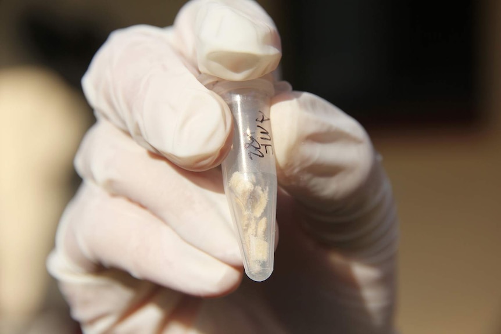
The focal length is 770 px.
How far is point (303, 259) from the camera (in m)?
0.21
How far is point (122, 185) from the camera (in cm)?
17.0
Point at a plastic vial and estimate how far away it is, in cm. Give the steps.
Location: (251, 173)
Opposite edges: (246, 82), (258, 281)
Size in the image = √((258 - 246)² + (281 - 82)²) = 199 px
Actual size ≈ 3.8 cm
Depth = focal length · actual size / size in the image = 770 · 3.8 / 199 = 14.7 cm
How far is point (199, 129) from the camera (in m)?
0.14
